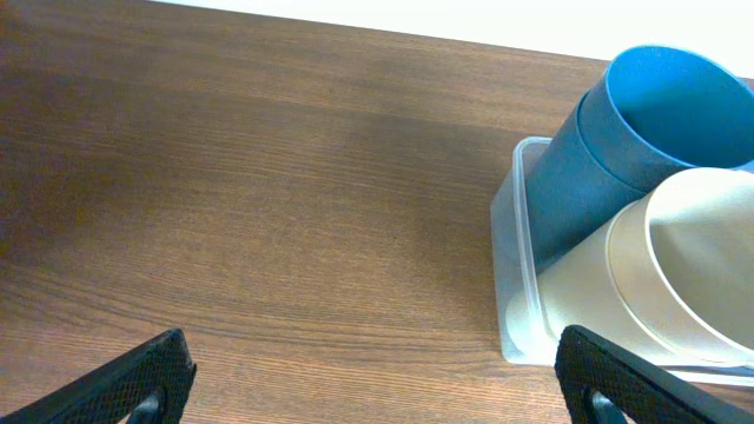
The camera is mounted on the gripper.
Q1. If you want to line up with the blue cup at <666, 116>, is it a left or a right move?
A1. right

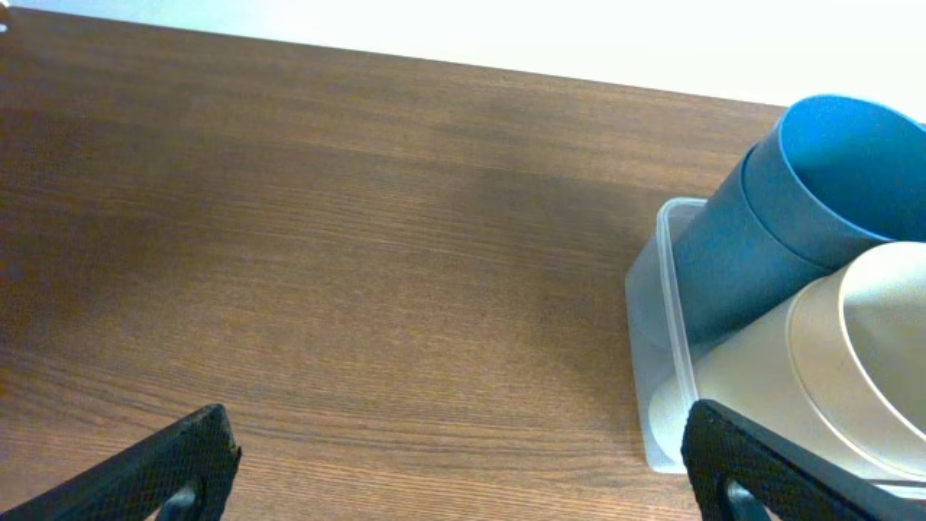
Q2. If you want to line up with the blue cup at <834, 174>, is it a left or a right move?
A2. right

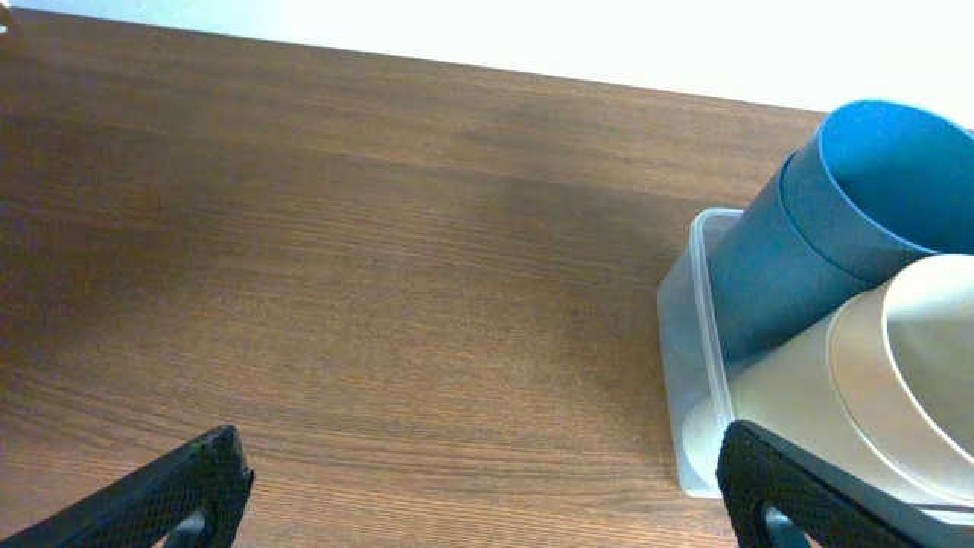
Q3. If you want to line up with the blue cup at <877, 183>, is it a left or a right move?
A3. right

